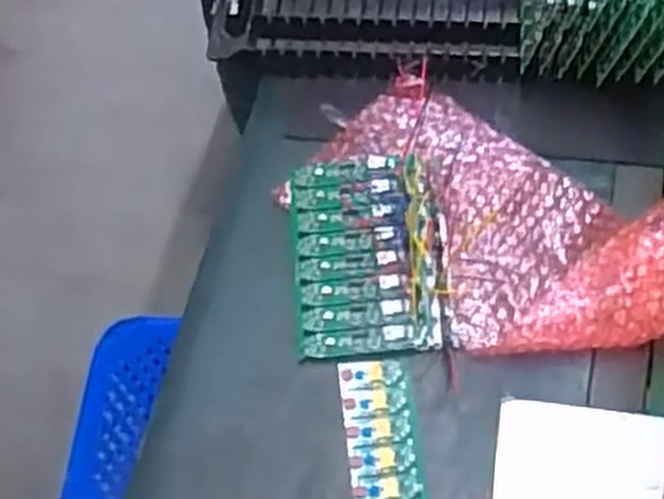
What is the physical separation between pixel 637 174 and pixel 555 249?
103 millimetres

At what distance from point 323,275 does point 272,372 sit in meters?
0.080

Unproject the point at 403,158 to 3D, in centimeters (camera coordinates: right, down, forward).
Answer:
(5.6, -7.1, 67.9)

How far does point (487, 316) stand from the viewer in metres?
0.623

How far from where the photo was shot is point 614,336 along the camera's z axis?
0.587 metres

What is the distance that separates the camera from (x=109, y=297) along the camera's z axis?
154.9 cm

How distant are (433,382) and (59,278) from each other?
43.01 inches

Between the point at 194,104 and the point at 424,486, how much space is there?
4.057 feet

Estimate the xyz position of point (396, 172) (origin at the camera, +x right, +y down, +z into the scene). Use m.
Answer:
(0.051, -0.060, 0.674)

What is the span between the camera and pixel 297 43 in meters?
0.734

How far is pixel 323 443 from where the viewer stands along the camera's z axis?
0.595m

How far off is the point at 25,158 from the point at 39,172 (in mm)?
59

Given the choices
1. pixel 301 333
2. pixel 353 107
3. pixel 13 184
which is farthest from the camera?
pixel 13 184

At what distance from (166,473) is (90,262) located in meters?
0.997

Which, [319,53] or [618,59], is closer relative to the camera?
[618,59]

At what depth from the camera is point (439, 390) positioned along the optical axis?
0.612 m

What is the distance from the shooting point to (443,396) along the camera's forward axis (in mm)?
610

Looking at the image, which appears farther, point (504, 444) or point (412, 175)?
point (412, 175)

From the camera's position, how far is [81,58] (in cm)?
180.8

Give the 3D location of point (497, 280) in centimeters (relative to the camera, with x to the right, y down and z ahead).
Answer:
(12.2, 2.3, 63.2)

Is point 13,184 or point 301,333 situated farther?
point 13,184

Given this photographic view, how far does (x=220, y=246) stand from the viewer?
27.75 inches

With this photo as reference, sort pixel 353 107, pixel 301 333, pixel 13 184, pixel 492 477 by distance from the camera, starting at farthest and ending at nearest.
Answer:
pixel 13 184, pixel 353 107, pixel 301 333, pixel 492 477
